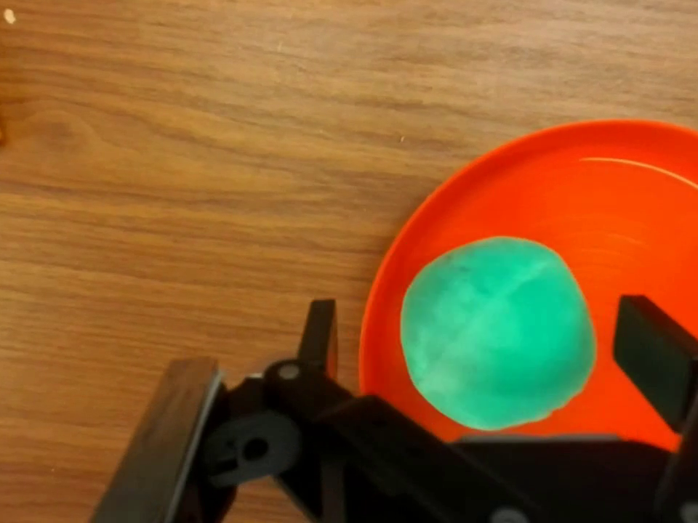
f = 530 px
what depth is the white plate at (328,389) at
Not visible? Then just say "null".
null

